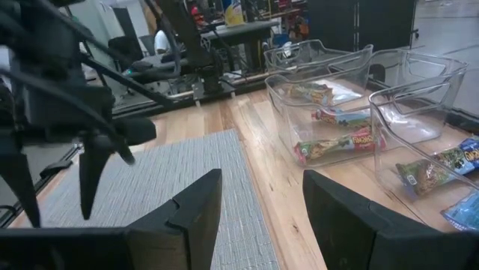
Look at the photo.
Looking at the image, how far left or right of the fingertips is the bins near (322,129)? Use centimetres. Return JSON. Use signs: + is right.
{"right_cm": 11.8}
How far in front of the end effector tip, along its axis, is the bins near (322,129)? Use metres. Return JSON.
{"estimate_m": 0.263}
